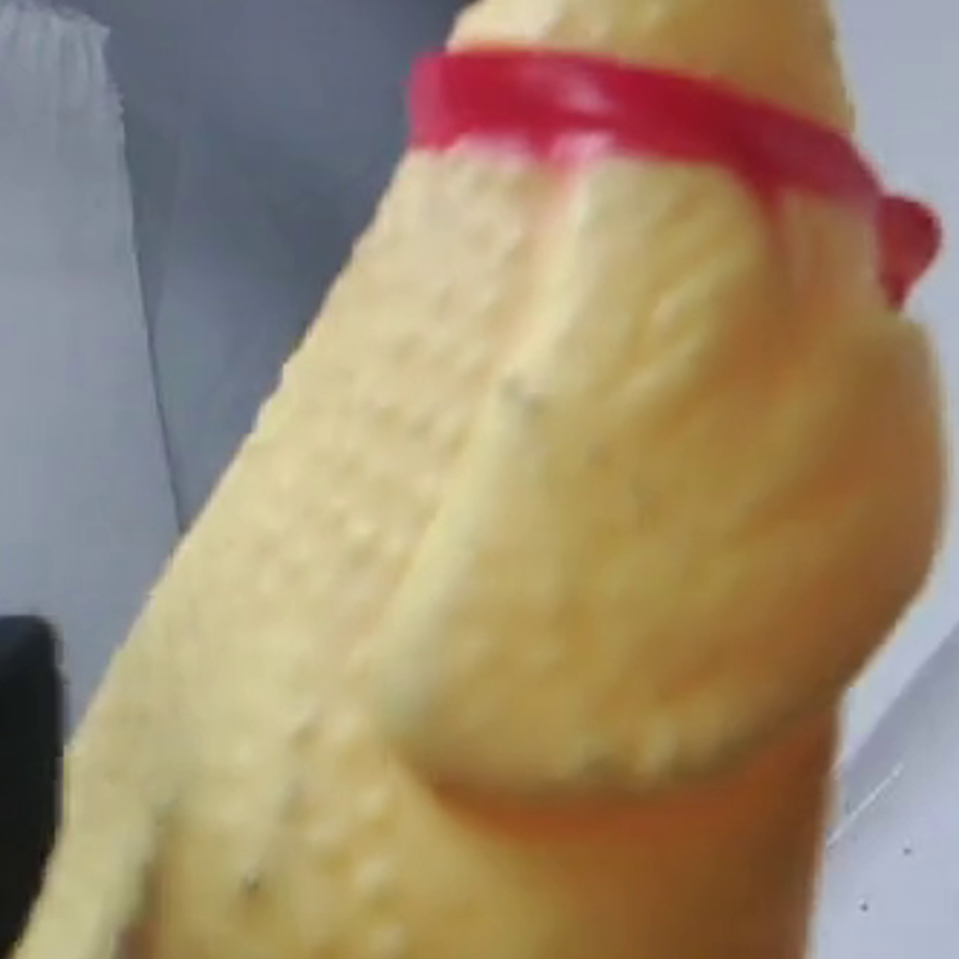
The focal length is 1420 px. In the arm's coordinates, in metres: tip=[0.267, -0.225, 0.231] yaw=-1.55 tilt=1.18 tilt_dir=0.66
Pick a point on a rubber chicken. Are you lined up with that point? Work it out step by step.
Rubber chicken: pixel (452, 758)
Spot straight below the gripper: (540, 771)
Offset right in the image ≈ 0.014 m, ignoring height (the point only appears left of the landing spot because of the viewpoint)
Offset up in the image ≈ -0.004 m
Image right, in the arm's axes = (cos(yaw), sin(yaw)) = (cos(-1.55), sin(-1.55)) = (0.021, -1.000)
Image up, in the arm's axes = (-sin(yaw), cos(yaw)) = (1.000, 0.021)
Move = offset right · image right + offset up · image up = 0.014 · (0.021, -1.000) + (-0.004) · (1.000, 0.021) = (-0.004, -0.014) m
New position = tip + move = (0.267, -0.225) + (-0.004, -0.014) = (0.263, -0.239) m
Distance to move = √((-0.004)² + (-0.014)²) = 0.015 m
Lined up (within 0.02 m)? 0.015 < 0.02, so yes
